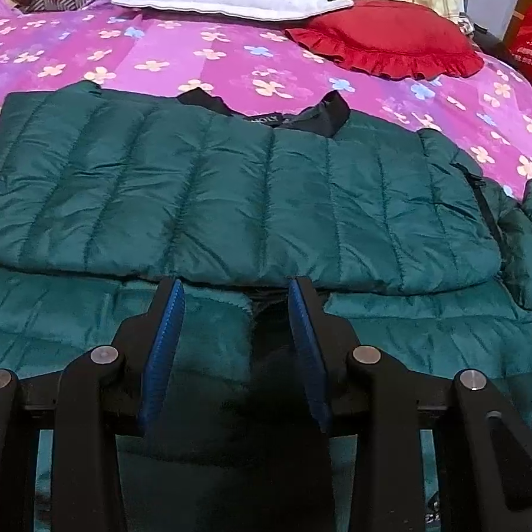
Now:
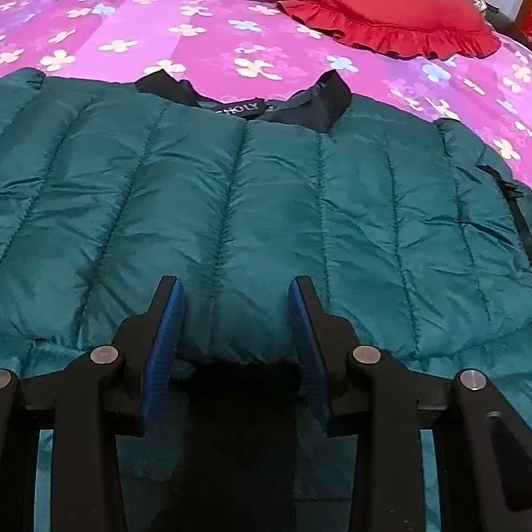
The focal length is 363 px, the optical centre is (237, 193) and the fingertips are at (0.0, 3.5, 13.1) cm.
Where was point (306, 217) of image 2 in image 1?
[320, 193]
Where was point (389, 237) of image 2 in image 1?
[379, 210]
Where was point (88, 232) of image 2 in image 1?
[169, 199]
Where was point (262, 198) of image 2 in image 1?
[289, 180]
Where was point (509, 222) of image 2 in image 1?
[473, 203]
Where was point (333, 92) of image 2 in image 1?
[336, 109]
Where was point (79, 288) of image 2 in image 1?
[166, 236]
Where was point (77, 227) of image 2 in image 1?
[160, 195]
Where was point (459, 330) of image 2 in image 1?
[434, 273]
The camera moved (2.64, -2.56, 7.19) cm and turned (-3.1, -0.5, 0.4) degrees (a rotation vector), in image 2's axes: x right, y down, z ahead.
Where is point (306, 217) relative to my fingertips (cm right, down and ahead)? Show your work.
In image 1: (320, 193)
Lens distortion: small
With the camera's turn undone = (320, 193) rotated by (3.1, 0.5, -0.4) degrees = (323, 173)
Shift in y = 173 - 217 = -44 px
Pixels from centre = 173 - 193 = -20 px
Depth = (focal length * move down - pixels from centre * move ahead) / shift = (363 * (-2.56) - (-20) * 7.19) / (-44) = (-929.28 - (-143.8)) / (-44) = -785.48 / (-44) = 17.9 cm
Right of the camera = (x - centre x) * depth / focal length = (306 - 237) * 17.9 / 363 = 3.4 cm
Down from the camera = (y - centre y) * depth / focal length = (217 - 193) * 17.9 / 363 = 1.2 cm
Offset = (right, down, depth) - fingertips = (3.4, 1.2, 17.9) - (0.0, 3.5, 13.1) = (3.4, -2.3, 4.8) cm
Between the fingers? no
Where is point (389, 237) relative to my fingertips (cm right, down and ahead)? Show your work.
In image 1: (379, 210)
Lens distortion: large, but it mostly cancels out here
With the camera's turn undone = (379, 210) rotated by (3.1, 0.5, -0.4) degrees = (383, 189)
Shift in y = 189 - 237 = -48 px
Pixels from centre = 189 - 193 = -4 px
Depth = (focal length * move down - pixels from centre * move ahead) / shift = (363 * (-2.56) - (-4) * 7.19) / (-48) = (-929.28 - (-28.76)) / (-48) = -900.52 / (-48) = 18.8 cm
Right of the camera ~ 8.4 cm
Down from the camera ~ 2.4 cm
Offset = (right, down, depth) - fingertips = (8.4, 2.4, 18.8) - (0.0, 3.5, 13.1) = (8.4, -1.1, 5.7) cm
Between the fingers? no
